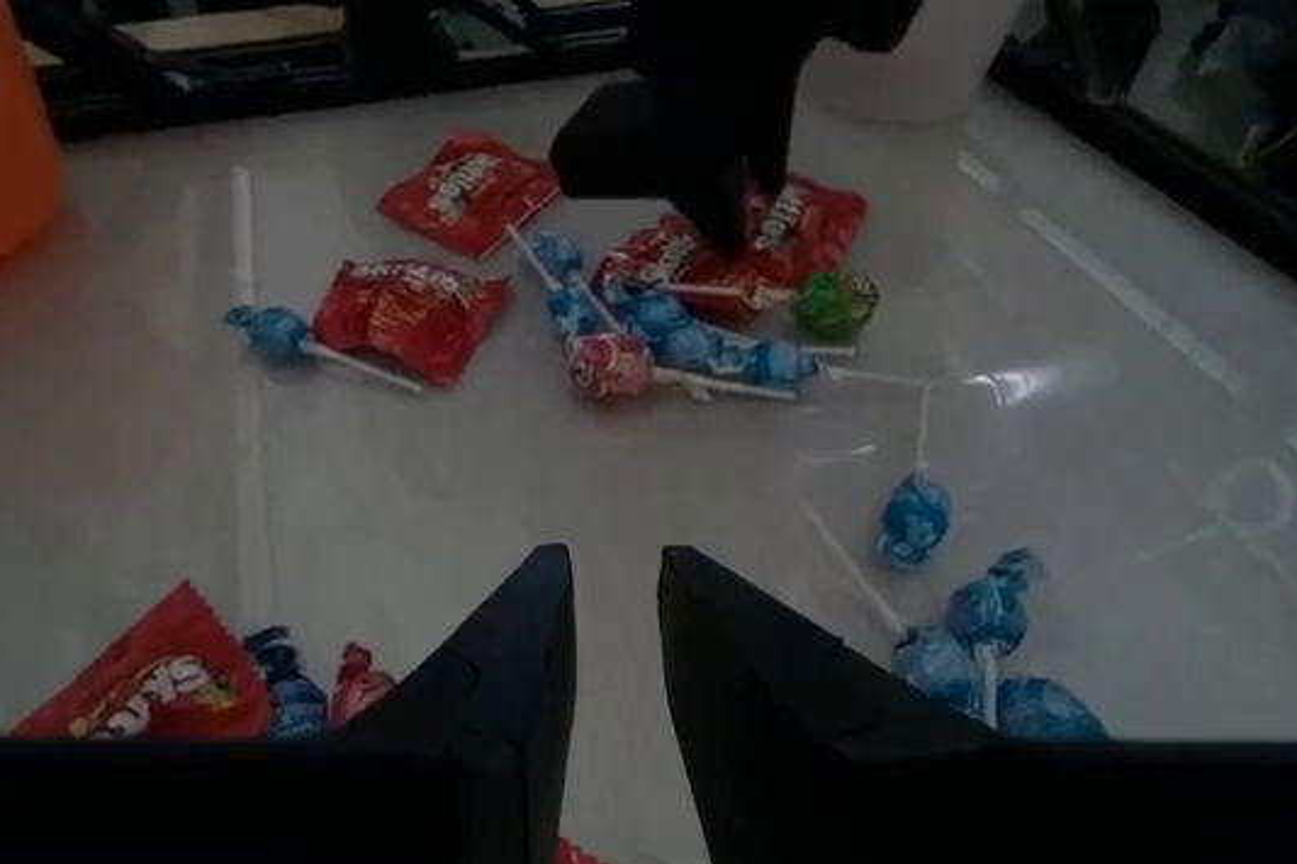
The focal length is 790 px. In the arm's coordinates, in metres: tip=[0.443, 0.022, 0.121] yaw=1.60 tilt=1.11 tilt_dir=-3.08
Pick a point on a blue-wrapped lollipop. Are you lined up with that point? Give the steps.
Blue-wrapped lollipop: pixel (1045, 714)
Going straight down, the gripper lands at: (612, 850)
Gap right in the image ≈ 0.116 m
Gap up in the image ≈ 0.030 m
Image right, in the arm's axes = (cos(yaw), sin(yaw)) = (cos(1.60), sin(1.60)) = (-0.029, 1.000)
Image up, in the arm's axes = (-sin(yaw), cos(yaw)) = (-1.000, -0.029)
Move = gap right · image right + gap up · image up = 0.116 · (-0.029, 1.000) + 0.030 · (-1.000, -0.029) = (-0.033, 0.115) m
Target = tip + move = (0.443, 0.022) + (-0.033, 0.115) = (0.410, 0.137) m
Length of the move = √((-0.033)² + 0.115²) = 0.120 m
Lined up (within 0.02 m)? 0.120 ≥ 0.02, so no
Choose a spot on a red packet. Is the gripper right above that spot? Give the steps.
Red packet: pixel (169, 685)
Going straight down, the gripper lands at: (612, 850)
Gap right in the image ≈ -0.115 m
Gap up in the image ≈ 0.032 m
Image right, in the arm's axes = (cos(yaw), sin(yaw)) = (cos(1.60), sin(1.60)) = (-0.029, 1.000)
Image up, in the arm's axes = (-sin(yaw), cos(yaw)) = (-1.000, -0.029)
Move = gap right · image right + gap up · image up = -0.115 · (-0.029, 1.000) + 0.032 · (-1.000, -0.029) = (-0.029, -0.116) m
Target = tip + move = (0.443, 0.022) + (-0.029, -0.116) = (0.414, -0.094) m
Length of the move = √((-0.029)² + (-0.116)²) = 0.120 m
Lined up (within 0.02 m)? 0.120 ≥ 0.02, so no
